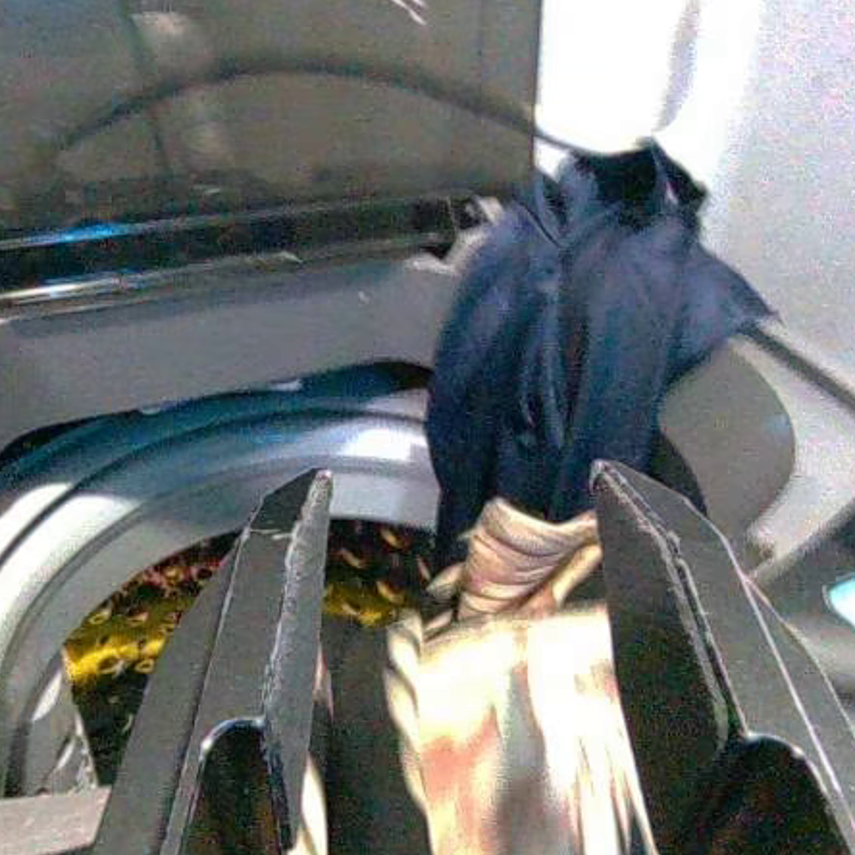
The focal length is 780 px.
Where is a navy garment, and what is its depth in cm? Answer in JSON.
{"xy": [592, 299], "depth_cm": 41.3}
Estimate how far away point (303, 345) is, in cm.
47.4
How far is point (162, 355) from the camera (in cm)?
43.6
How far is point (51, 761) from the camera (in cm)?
48.6
